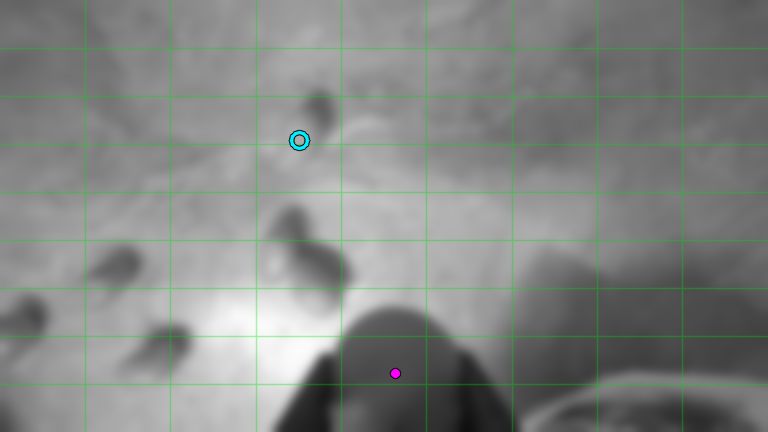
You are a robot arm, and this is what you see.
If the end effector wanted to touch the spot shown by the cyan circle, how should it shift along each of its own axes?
left by 5.4 cm, then up by 4.6 cm, then forward by 10.1 cm
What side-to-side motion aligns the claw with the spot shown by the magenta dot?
right by 0.1 cm
